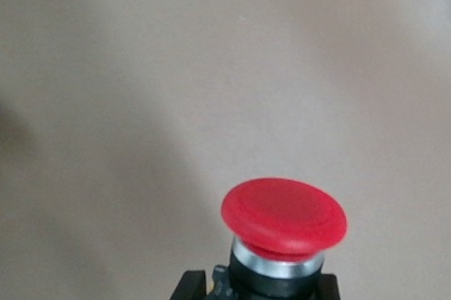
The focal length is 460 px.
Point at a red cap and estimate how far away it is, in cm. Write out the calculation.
Location: (285, 220)
Edge pixels: (224, 220), (346, 220)
Apparent size = 346 − 224 = 122 px
Actual size ≈ 3.7 cm
Depth = focal length × actual size ÷ apparent size = 460 × 3.7 ÷ 122 = 14.0 cm
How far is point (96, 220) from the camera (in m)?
0.406
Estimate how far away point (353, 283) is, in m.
0.442
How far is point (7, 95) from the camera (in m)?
0.400
